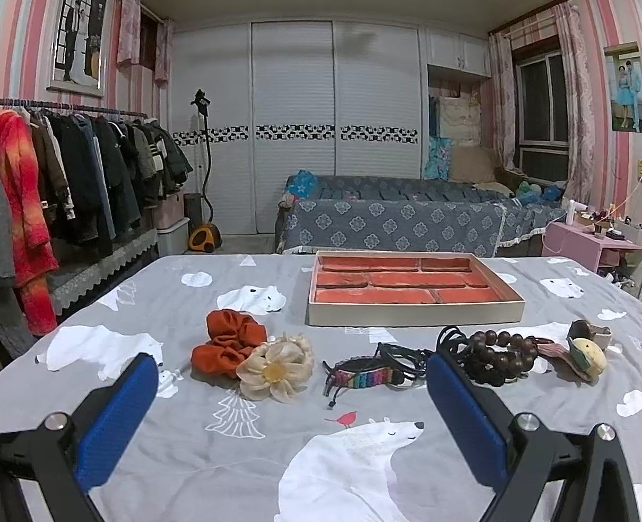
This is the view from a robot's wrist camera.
Given 0.19 m, is the point at column 505, row 330 nearer the camera than that? Write 1 for yes and 0 for no. 0
Given 2 m, is the point at column 410, row 103 nearer the camera than that? Write 1 for yes and 0 for no. 0
Given 0.6 m, is the point at column 406, row 356 nearer the camera than that? Write 1 for yes and 0 for no. 1
Given 5 m, is the point at column 327, row 182 nearer the camera than that? Write 1 for yes and 0 for no. 1
Given 1.3 m, is the point at column 198, row 4 nearer the camera than that? Write 1 for yes and 0 for no. 0
Given 1.6 m, is the point at column 515, row 63 nearer the camera than that? Write 1 for yes and 0 for no. 0
